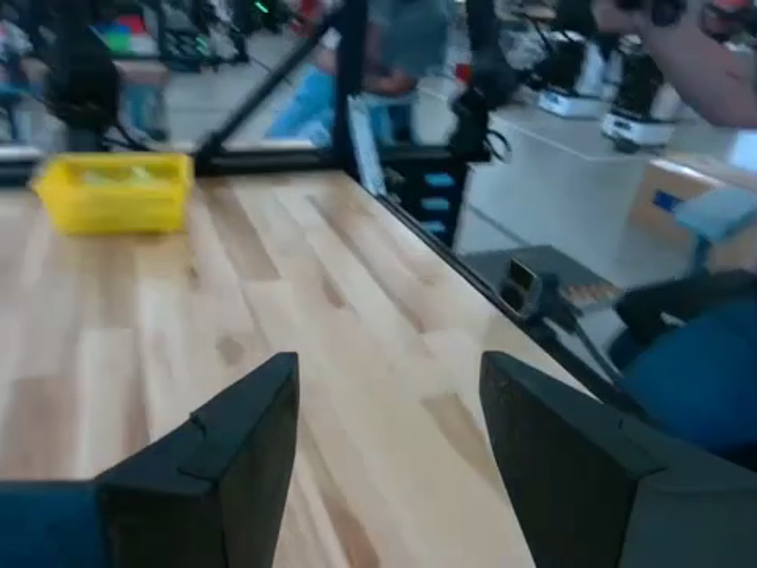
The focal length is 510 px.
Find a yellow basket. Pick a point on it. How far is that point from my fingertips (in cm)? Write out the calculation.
Where the fingertips would meet: at (398, 378), depth ≈ 11.0 cm
Yellow basket: at (106, 191), depth ≈ 53.0 cm
Forward = object depth − fingertip depth = 53.0 − 11.0 = 42.0 cm
Right of the fingertips ≈ -26.5 cm
Down from the fingertips ≈ -12.1 cm
Total distance = √(forward² + right² + down²) = √(42.0² + (-26.5)² + (-12.1)²) = 51.1 cm
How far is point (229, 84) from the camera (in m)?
3.475
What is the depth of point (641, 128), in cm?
395.1
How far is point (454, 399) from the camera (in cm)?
37.7
